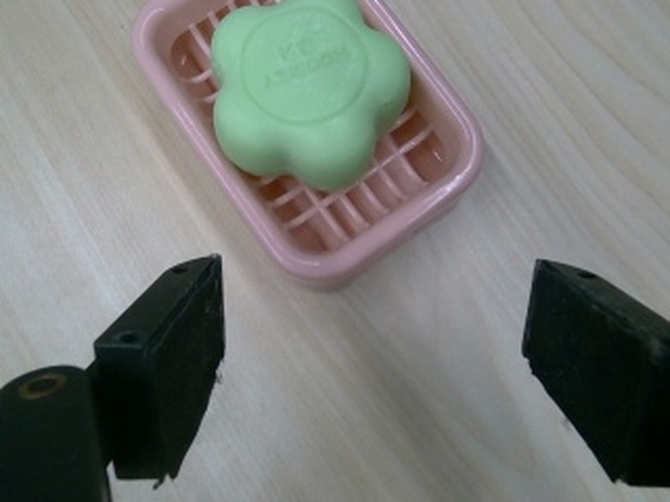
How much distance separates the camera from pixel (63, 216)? Roughly 18 centimeters.
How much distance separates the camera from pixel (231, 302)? Roughly 18 centimeters.
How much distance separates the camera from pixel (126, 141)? Roughly 19 centimeters.
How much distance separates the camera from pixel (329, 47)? Roughly 14 centimeters.
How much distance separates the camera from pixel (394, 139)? Roughly 17 centimeters.
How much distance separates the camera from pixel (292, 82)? Roughly 14 centimeters.
